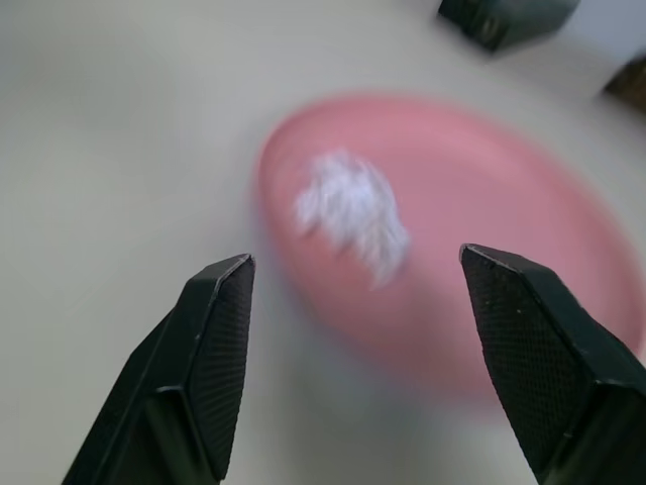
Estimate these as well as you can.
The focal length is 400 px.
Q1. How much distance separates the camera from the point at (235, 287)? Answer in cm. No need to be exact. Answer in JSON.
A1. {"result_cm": 8}

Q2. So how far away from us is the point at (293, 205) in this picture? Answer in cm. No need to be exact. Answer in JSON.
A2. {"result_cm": 20}

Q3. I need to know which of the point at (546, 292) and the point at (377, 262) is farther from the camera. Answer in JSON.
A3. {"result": "point at (377, 262)"}

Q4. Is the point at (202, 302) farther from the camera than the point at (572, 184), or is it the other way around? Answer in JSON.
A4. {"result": "point at (572, 184)"}

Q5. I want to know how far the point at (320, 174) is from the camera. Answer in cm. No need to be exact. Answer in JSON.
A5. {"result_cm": 22}

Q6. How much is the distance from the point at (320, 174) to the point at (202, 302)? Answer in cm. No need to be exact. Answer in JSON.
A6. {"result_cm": 16}

